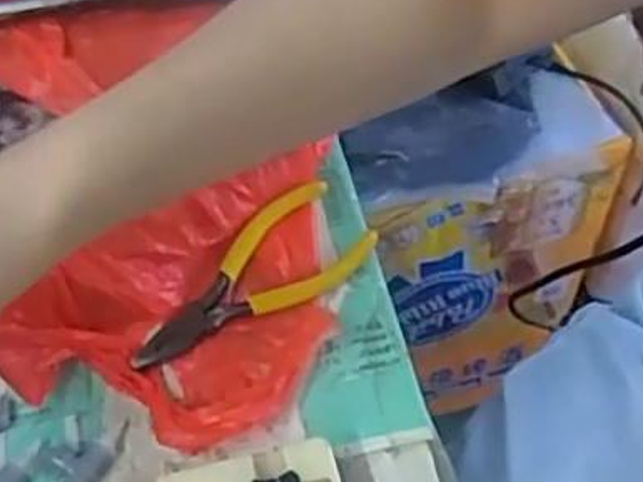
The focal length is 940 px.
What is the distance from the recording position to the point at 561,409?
1.428 feet

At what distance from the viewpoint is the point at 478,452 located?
0.432 meters

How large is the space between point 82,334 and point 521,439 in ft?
0.647

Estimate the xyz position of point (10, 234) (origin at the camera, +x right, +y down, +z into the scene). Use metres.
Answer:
(-0.091, -0.002, 0.270)

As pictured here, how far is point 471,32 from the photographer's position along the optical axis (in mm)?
366

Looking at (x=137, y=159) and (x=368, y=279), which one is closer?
(x=137, y=159)

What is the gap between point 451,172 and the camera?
0.765 meters

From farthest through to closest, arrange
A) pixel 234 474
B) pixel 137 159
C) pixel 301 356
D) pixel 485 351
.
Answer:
1. pixel 485 351
2. pixel 301 356
3. pixel 234 474
4. pixel 137 159

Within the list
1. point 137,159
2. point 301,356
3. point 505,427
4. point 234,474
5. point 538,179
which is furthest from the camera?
point 538,179

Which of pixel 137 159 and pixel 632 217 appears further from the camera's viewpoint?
pixel 632 217

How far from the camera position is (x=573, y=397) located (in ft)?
1.445

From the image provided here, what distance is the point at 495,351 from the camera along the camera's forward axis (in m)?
1.033

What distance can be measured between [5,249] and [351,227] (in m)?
0.180

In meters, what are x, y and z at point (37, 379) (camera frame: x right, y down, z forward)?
(-0.110, 0.054, 0.362)

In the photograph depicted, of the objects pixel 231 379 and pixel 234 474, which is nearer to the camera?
pixel 234 474

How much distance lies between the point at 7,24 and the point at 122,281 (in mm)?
161

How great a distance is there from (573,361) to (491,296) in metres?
0.460

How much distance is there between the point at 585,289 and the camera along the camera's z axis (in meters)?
0.983

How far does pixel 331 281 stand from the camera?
0.399 meters

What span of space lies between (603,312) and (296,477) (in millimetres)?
219

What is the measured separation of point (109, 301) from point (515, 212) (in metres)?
0.496

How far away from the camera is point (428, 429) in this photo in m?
0.368

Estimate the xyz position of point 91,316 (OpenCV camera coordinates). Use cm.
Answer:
(-9.4, 3.1, 38.2)
